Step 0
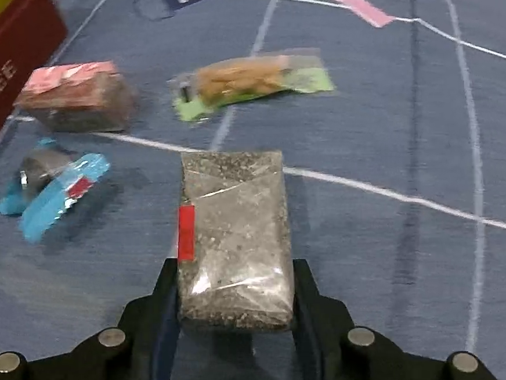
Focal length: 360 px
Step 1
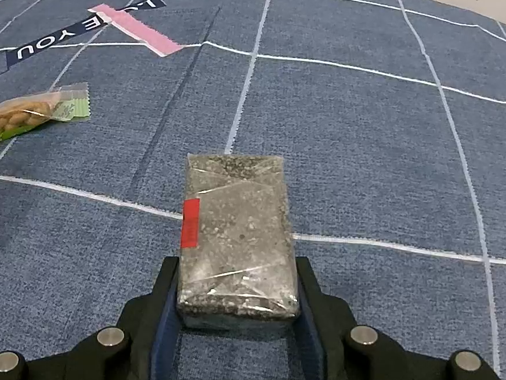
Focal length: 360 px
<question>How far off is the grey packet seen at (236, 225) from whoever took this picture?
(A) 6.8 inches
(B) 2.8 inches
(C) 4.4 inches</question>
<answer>(C)</answer>
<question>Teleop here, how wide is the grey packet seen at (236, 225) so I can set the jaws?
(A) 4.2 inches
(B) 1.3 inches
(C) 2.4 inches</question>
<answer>(B)</answer>
